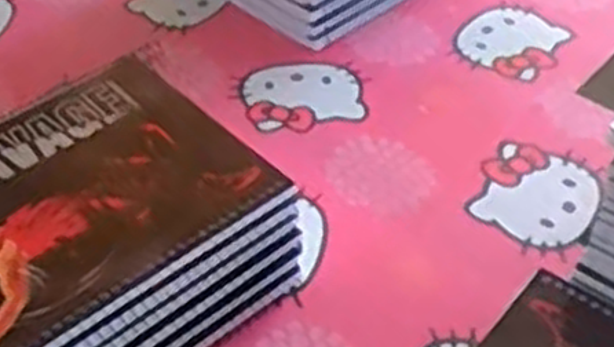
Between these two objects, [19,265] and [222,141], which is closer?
[19,265]

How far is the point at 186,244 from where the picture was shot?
473 mm

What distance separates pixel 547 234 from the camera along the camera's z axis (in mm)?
575

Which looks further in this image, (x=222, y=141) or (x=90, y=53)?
(x=90, y=53)

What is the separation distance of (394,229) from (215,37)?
0.736ft

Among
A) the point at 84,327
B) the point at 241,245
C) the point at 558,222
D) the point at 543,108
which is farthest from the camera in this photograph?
the point at 543,108

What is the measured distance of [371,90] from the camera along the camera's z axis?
67.1 cm

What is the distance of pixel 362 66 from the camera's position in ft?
2.264

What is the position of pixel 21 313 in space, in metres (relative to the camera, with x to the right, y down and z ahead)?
(-0.131, 0.064, 0.447)

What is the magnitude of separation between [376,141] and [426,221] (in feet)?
0.238

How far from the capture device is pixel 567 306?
1.588 feet

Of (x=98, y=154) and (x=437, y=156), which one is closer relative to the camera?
(x=98, y=154)

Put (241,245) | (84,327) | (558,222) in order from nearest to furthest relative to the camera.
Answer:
(84,327), (241,245), (558,222)

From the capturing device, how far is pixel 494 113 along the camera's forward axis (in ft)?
2.134

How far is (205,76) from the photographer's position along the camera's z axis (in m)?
0.670

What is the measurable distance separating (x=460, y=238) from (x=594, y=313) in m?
0.111

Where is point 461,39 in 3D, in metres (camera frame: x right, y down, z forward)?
(0.112, -0.097, 0.711)

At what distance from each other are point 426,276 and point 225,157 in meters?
0.134

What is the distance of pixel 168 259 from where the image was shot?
0.469 m

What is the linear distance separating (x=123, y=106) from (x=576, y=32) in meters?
0.349

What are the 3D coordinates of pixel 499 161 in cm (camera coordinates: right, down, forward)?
(12.0, -0.7, 61.7)

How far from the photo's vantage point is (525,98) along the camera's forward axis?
2.186 ft

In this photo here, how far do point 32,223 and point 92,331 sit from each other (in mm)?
68
